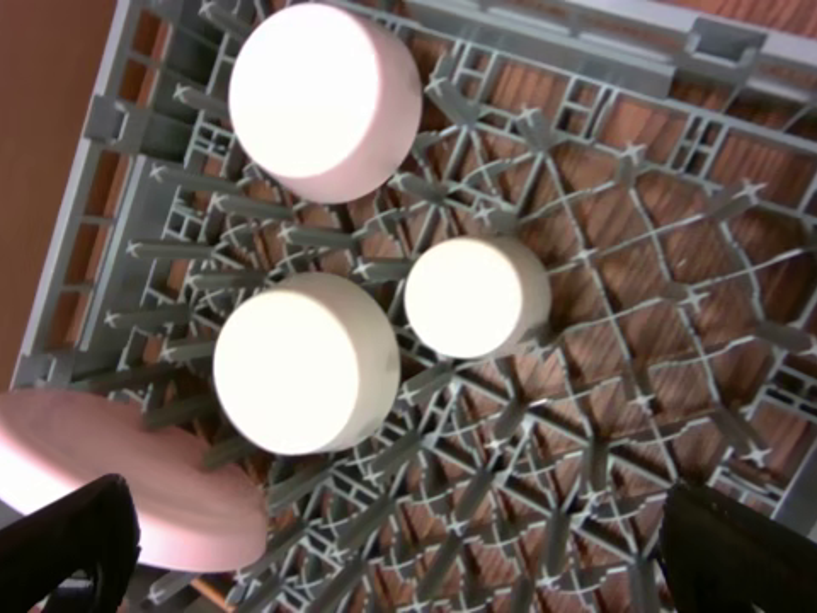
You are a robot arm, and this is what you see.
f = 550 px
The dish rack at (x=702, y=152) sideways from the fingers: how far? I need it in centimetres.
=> Compared with the fingertips, the dish rack at (x=702, y=152) sits off to the side by 17.8 centimetres right.
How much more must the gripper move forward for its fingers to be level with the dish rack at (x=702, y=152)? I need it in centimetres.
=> Only counting the approach direction, the dish rack at (x=702, y=152) is forward of the fingertip plane by 26.0 centimetres.
